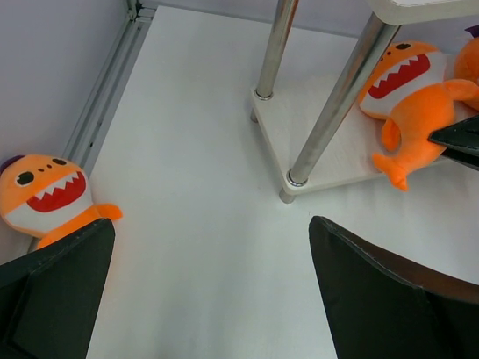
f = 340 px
<question>If I poke the toy on its left side, will it slide toward the centre of the photo?</question>
<answer>yes</answer>
<question>Which way should the camera turn, right or left, for the toy to leave the frame before whatever is at the centre of the current view does?</question>
<answer>right</answer>
